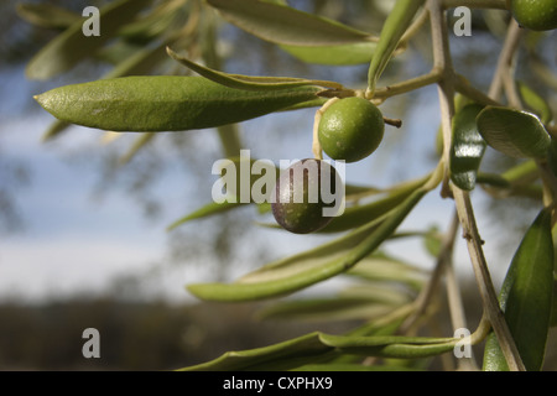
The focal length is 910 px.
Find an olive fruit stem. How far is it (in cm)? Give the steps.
Position in the image: (316, 129)
Edge pixels: (315, 157), (331, 98)
Span in the image = √((331 - 315)² + (157 - 98)²) = 61 px
Actual span ≈ 1.2 cm
Distance = focal length × actual span / span in the image = 910 × 1.2 / 61 = 17.9 cm
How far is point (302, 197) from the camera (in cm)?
16.9
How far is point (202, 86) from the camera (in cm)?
17.9
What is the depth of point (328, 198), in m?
0.172
